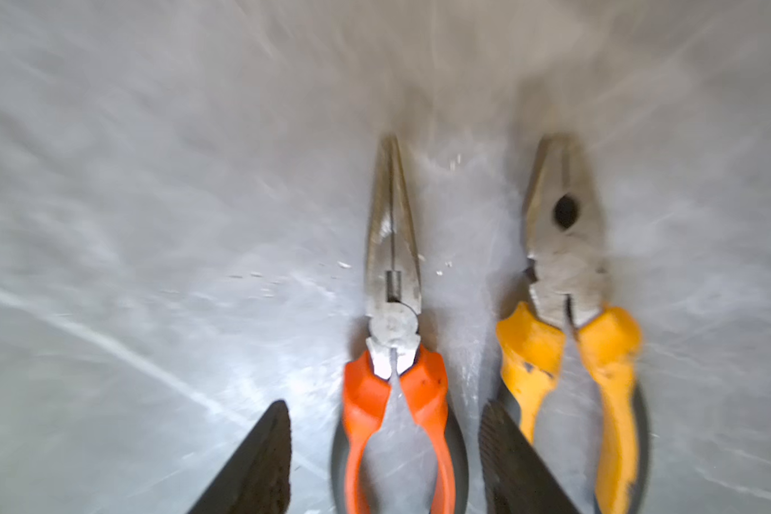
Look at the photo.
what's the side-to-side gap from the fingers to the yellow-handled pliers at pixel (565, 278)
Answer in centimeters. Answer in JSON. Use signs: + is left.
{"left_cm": -5.8}
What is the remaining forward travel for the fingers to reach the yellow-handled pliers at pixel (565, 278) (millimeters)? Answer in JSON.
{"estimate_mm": 34}
